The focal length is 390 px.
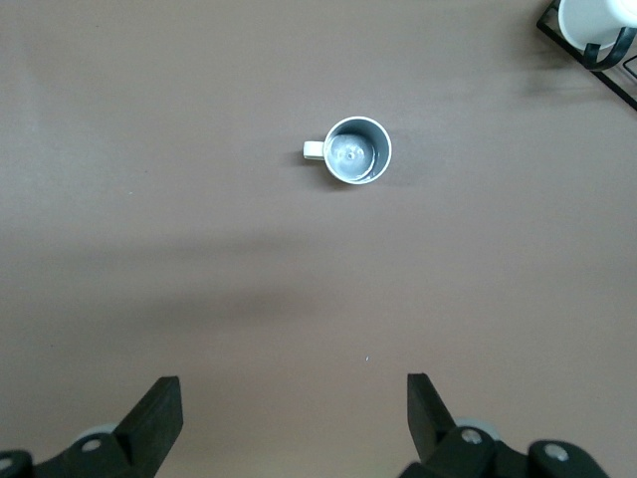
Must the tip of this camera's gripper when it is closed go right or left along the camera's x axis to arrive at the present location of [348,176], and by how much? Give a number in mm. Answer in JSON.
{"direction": "right", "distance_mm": 51}

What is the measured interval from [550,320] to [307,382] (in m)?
0.398

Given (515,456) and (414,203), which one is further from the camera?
(414,203)

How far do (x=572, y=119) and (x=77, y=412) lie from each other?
88.7 centimetres

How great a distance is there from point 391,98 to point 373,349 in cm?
37.8

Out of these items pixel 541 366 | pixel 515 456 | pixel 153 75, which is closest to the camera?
pixel 515 456

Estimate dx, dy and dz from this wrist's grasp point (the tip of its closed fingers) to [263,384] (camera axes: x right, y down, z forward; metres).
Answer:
(-0.081, 0.170, 0.449)

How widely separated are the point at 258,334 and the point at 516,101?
51.5 centimetres

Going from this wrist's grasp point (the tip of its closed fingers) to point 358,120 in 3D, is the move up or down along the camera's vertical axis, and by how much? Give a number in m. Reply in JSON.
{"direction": "up", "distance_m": 0.213}

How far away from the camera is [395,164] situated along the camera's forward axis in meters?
0.562

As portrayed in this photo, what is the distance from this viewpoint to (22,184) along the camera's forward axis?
1.835 feet

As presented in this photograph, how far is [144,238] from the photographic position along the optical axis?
574 millimetres

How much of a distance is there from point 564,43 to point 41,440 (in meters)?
0.997

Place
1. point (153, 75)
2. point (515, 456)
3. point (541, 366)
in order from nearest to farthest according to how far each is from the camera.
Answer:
1. point (515, 456)
2. point (153, 75)
3. point (541, 366)

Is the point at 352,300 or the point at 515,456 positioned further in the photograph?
the point at 352,300

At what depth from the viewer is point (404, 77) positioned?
0.543 meters

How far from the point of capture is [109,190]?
562mm

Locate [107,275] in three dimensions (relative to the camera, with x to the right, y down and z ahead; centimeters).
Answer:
(-32.4, 5.3, 58.2)

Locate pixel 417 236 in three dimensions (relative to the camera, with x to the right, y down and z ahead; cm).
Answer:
(14.5, -0.6, 57.9)

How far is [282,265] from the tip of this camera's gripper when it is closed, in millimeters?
423

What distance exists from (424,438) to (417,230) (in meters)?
0.472

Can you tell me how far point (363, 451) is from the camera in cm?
63.3

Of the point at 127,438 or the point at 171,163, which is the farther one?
the point at 171,163

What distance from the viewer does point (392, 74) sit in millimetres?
542

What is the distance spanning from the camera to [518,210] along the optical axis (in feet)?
1.884

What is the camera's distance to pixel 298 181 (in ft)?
1.852

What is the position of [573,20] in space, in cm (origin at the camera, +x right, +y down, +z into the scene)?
(30.8, -26.8, 46.4)
